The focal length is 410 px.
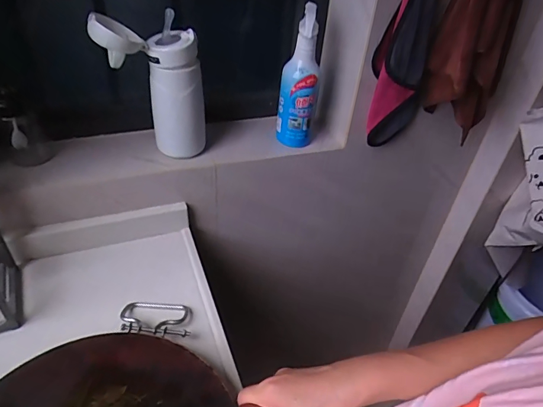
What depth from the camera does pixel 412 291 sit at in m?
1.125

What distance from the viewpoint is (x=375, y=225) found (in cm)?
96.2

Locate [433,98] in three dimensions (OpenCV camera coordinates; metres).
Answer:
(0.274, -0.178, 0.695)

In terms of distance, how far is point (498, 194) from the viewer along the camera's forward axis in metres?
0.907

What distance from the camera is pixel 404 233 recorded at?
39.73 inches

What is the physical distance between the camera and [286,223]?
85.4 cm

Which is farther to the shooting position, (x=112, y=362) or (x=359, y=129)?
(x=359, y=129)

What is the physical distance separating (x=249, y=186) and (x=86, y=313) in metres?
0.329

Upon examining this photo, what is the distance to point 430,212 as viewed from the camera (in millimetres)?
988

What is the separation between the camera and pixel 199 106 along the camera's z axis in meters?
0.668

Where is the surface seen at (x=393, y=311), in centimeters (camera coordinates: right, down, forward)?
(34.4, 30.5, 113.8)

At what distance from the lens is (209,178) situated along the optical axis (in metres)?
0.697

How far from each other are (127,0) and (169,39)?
172mm

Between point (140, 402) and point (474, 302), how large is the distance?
111.4 centimetres

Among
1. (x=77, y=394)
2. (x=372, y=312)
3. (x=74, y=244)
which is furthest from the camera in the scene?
(x=372, y=312)

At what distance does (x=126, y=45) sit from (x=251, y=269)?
50.9cm

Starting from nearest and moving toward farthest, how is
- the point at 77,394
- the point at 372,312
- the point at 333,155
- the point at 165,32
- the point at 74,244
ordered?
the point at 77,394
the point at 165,32
the point at 74,244
the point at 333,155
the point at 372,312

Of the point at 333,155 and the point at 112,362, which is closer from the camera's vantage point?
the point at 112,362

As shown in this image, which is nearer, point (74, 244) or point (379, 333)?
point (74, 244)

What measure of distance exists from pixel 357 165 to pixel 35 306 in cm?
58.7

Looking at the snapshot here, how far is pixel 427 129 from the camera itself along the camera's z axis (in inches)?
31.01

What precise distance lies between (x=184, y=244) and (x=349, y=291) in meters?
0.531

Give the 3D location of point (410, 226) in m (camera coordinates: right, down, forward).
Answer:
(0.341, 0.056, 0.997)
